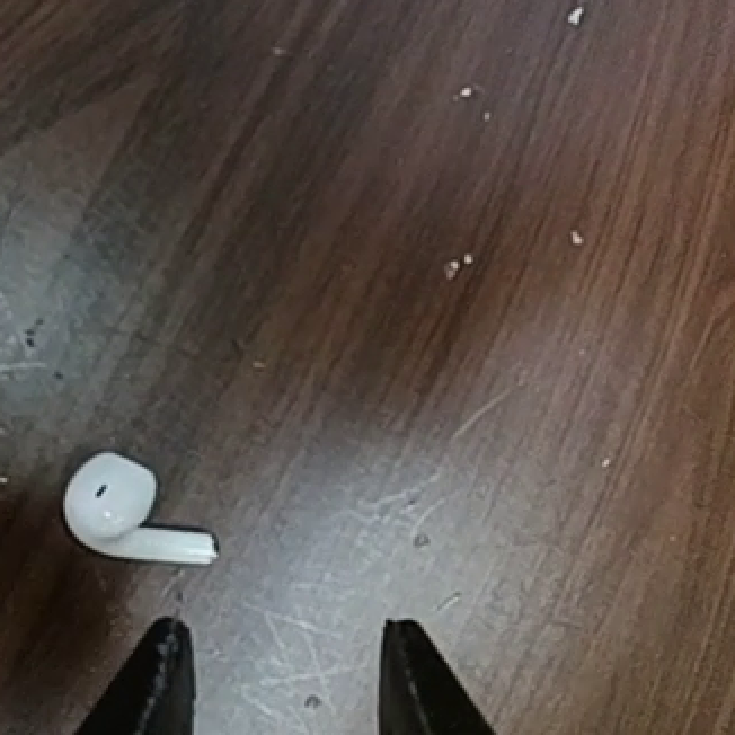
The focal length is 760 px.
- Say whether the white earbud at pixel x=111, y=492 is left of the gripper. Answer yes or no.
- yes
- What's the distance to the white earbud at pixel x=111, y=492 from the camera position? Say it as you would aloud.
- five inches
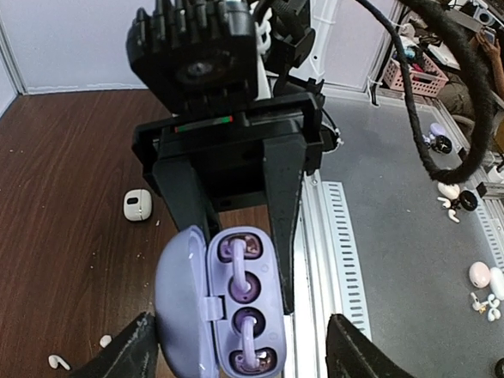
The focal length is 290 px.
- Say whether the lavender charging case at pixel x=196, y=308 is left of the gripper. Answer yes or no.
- yes
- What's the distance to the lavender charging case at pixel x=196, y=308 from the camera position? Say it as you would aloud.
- three inches
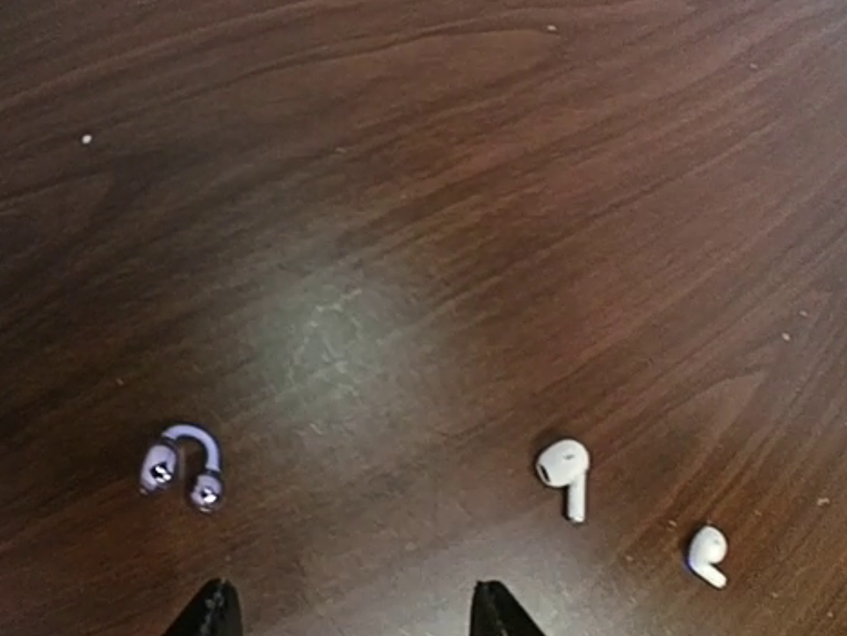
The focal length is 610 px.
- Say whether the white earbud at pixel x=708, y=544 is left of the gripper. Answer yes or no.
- no
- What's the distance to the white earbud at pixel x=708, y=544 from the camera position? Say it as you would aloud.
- eight inches
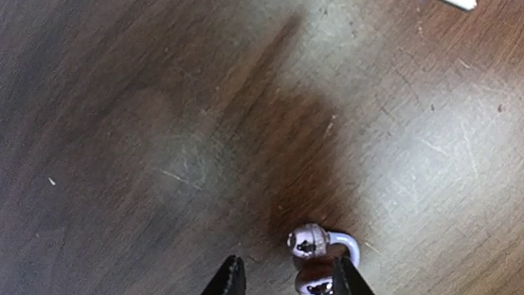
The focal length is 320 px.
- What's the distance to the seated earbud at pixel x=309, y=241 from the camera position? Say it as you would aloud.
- four inches
